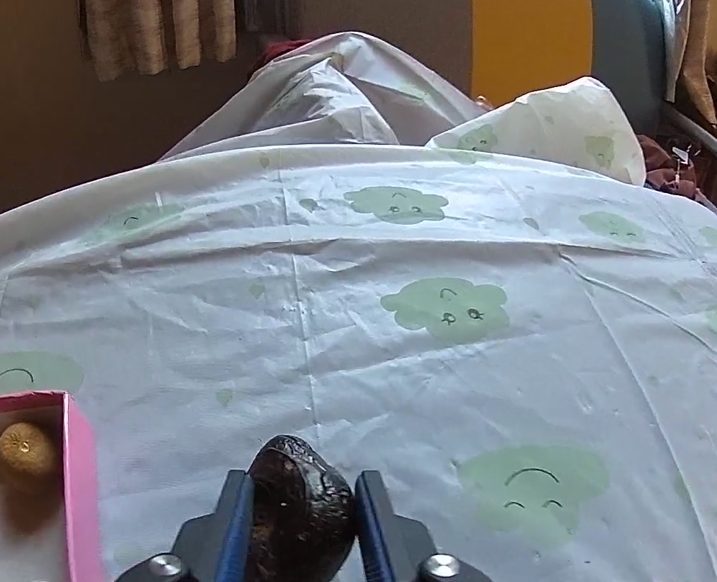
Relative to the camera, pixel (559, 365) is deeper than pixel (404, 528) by eleven centimetres.
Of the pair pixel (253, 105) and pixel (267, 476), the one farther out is pixel (253, 105).
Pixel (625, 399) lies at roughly eighteen centimetres from the camera.
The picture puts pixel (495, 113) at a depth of fifty centimetres.
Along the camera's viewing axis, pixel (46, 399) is twelve centimetres out.
